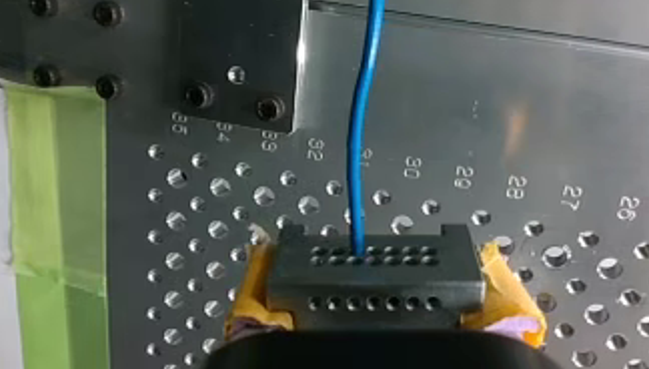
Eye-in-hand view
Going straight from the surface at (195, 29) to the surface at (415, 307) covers 16.5cm.
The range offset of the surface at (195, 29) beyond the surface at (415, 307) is 12.6cm.
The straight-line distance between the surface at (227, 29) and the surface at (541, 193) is 13.5cm.
